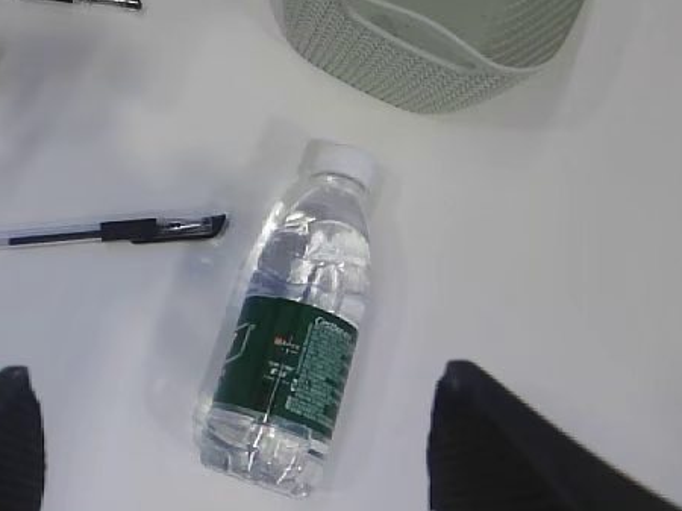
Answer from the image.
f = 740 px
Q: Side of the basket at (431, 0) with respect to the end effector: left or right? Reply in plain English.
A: The lateral correction needed for the basket at (431, 0) is to the right.
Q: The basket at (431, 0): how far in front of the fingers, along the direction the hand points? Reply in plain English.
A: Looking down the gripper's axis, the fingertips are behind the basket at (431, 0) by 39.8 centimetres.
